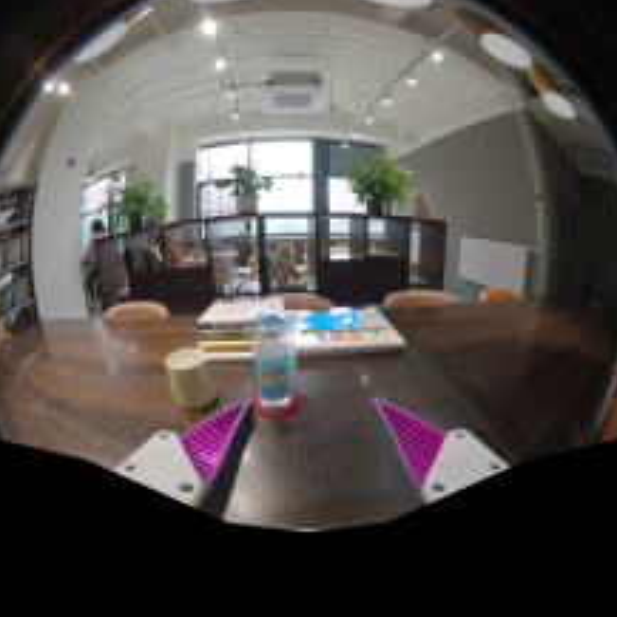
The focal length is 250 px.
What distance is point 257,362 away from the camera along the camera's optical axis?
15.36 inches

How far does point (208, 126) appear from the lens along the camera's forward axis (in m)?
4.472

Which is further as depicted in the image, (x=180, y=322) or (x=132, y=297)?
(x=132, y=297)

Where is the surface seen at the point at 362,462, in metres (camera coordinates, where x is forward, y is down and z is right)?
(0.294, 0.215, 0.076)

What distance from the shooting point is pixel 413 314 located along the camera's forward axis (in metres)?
0.894

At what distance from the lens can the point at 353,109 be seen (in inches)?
168.96

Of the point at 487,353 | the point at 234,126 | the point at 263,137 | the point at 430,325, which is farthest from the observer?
the point at 263,137

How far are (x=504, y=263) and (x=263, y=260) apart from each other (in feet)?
10.518

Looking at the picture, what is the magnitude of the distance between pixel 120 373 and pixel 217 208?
6047mm

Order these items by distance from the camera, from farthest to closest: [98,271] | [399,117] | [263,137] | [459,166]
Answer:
[263,137]
[399,117]
[459,166]
[98,271]

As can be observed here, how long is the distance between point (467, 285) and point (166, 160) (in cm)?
681.4

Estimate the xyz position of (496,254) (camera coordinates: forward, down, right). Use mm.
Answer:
(2754, -774, 2714)

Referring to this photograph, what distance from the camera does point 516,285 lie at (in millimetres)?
2424

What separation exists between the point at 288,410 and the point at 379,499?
22.3cm

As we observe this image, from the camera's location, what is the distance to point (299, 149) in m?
5.377

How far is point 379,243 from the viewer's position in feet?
18.046

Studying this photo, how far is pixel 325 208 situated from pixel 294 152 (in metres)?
1.728

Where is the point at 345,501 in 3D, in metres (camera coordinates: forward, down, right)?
(0.231, 0.236, 0.045)

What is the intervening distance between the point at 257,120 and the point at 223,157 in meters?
1.325

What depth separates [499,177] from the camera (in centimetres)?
234.5

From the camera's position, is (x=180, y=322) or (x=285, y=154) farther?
(x=285, y=154)

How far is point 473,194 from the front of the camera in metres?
3.042

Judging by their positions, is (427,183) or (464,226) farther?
(427,183)
